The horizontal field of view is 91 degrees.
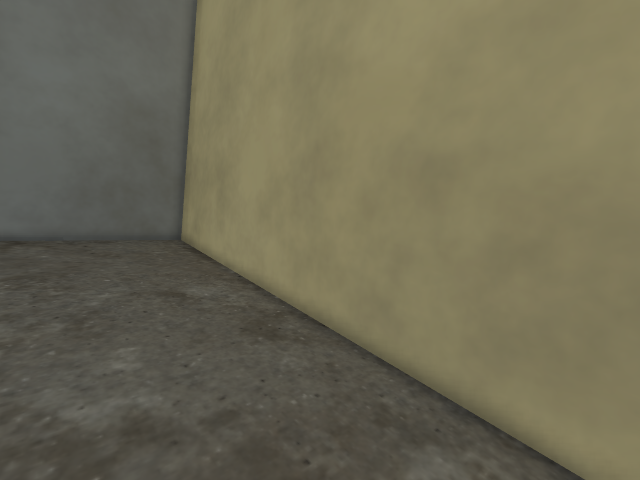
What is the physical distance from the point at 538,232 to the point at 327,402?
305mm

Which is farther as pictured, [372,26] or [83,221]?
[83,221]

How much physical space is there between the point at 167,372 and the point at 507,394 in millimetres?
405

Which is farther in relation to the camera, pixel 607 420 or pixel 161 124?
pixel 161 124

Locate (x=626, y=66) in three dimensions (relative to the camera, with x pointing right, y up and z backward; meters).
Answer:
(0.281, 0.159, -0.288)

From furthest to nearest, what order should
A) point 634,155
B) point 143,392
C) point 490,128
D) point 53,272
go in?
point 53,272, point 490,128, point 143,392, point 634,155

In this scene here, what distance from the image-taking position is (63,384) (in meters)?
0.343

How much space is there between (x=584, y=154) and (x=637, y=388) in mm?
222

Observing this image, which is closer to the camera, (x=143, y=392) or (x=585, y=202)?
(x=585, y=202)

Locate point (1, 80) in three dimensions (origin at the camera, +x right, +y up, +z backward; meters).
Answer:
(-0.791, 0.396, -0.779)

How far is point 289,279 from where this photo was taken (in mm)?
666

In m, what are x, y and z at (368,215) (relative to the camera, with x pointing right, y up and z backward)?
(0.079, 0.040, -0.509)

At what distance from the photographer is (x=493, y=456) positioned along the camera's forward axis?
32.4cm

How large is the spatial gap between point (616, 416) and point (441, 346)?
17.2 centimetres

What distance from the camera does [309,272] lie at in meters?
0.618

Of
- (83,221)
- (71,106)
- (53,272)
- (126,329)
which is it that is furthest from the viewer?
(83,221)

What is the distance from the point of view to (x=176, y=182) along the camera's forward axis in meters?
1.099

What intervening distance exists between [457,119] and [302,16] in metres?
0.428

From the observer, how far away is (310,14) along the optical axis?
0.612 m

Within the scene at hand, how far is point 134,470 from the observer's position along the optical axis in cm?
25.7

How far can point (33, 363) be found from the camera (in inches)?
14.57

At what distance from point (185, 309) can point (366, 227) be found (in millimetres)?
358

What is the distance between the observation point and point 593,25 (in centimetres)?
30.4
